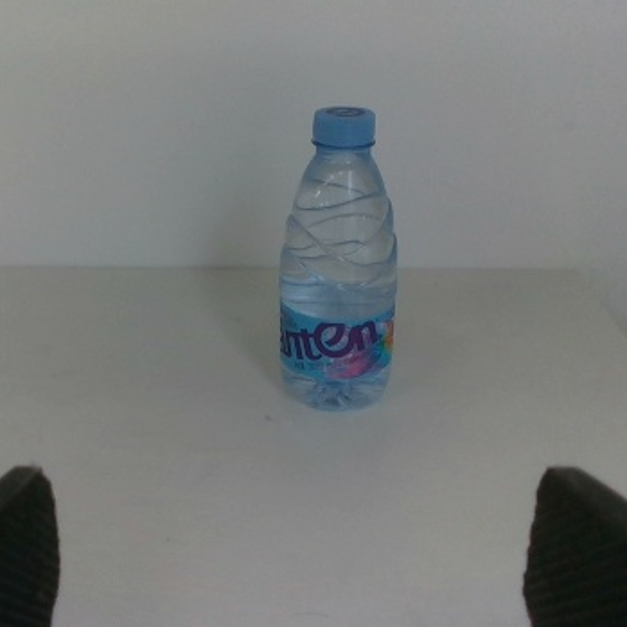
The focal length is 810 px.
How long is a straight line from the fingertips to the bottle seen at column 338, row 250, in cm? approx. 31.3 centimetres
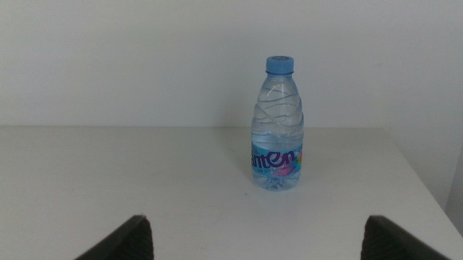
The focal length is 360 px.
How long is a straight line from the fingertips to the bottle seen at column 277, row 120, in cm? approx. 31.3 centimetres
